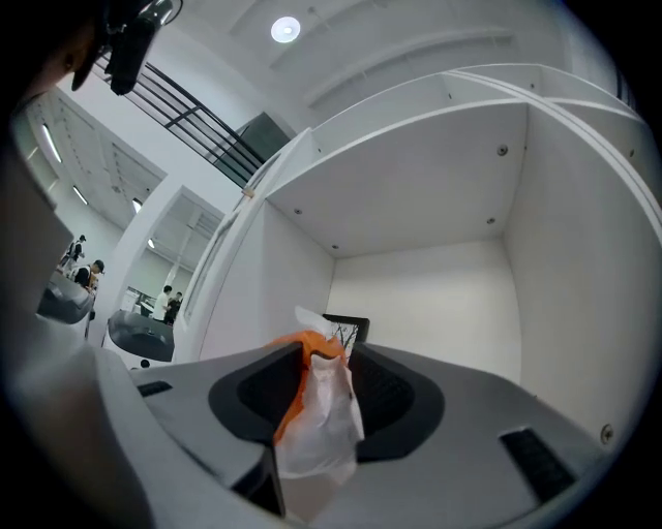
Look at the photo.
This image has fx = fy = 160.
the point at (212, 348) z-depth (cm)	15.9
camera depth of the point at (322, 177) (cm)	20.3
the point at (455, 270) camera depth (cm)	23.6
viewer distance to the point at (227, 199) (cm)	159.7
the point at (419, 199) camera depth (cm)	20.0
